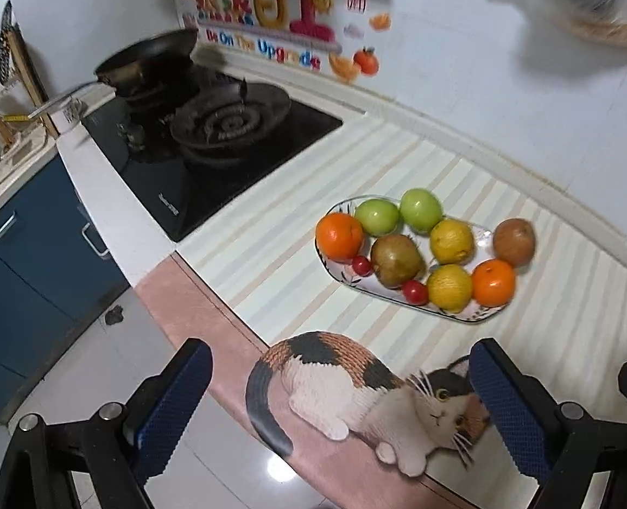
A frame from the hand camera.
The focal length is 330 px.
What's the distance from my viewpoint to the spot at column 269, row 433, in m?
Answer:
0.333 metres
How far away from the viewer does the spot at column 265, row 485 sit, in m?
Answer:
0.898 metres
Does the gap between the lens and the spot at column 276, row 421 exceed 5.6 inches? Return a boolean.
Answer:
true
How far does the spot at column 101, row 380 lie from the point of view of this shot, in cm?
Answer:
110.7 centimetres
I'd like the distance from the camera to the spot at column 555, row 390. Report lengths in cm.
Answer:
31.8 centimetres
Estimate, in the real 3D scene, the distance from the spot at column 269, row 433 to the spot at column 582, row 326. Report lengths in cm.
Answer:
45.0 centimetres
